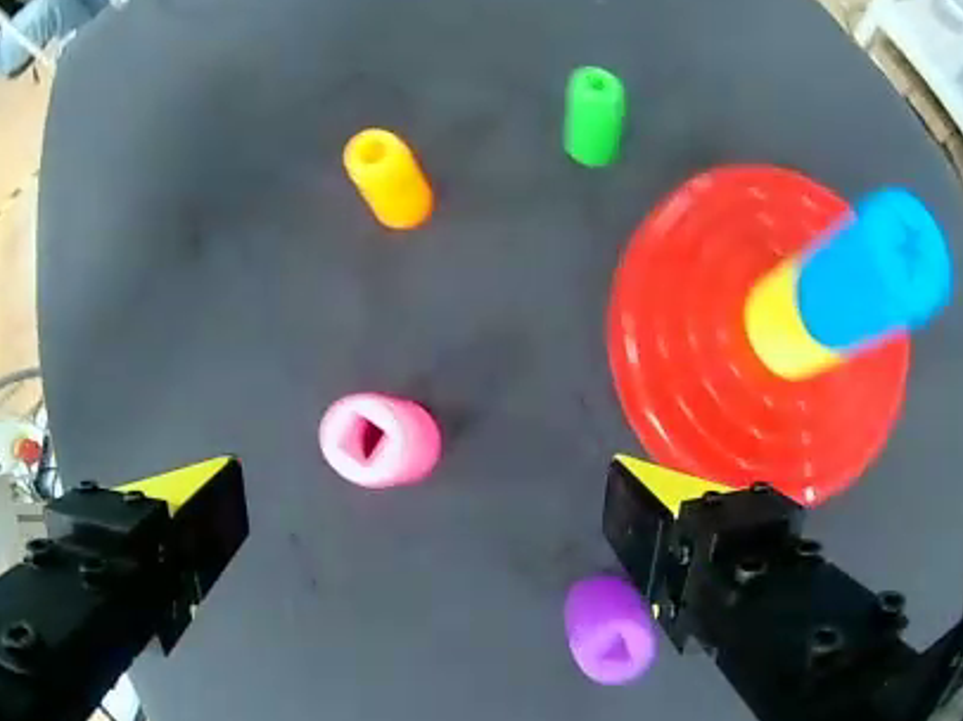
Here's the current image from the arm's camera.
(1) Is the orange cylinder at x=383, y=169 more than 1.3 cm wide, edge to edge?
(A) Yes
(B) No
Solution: (A)
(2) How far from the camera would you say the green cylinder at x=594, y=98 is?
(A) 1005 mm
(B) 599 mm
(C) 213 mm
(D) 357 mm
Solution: (C)
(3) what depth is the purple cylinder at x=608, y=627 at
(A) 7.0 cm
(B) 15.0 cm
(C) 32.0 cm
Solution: (B)
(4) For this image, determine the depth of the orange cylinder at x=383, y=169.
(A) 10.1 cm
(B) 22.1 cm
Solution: (B)
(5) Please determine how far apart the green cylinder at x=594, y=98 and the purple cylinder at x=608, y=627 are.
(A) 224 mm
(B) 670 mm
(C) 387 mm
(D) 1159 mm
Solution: (A)
